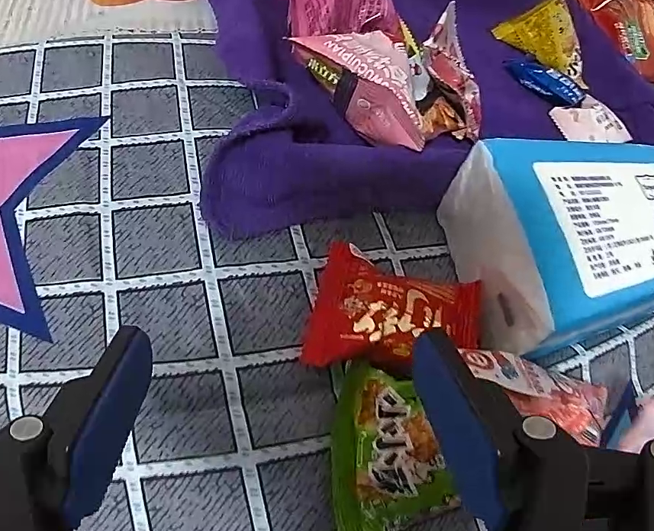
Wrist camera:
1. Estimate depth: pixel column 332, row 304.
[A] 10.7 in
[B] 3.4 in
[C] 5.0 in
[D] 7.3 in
[D]
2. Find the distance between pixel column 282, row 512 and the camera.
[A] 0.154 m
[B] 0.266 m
[A]
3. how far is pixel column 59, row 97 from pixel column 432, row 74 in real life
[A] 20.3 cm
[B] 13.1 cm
[A]
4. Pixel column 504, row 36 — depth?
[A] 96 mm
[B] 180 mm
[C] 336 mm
[C]
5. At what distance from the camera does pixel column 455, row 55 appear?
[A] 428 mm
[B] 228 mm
[B]
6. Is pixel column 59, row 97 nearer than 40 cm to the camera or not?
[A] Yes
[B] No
[A]
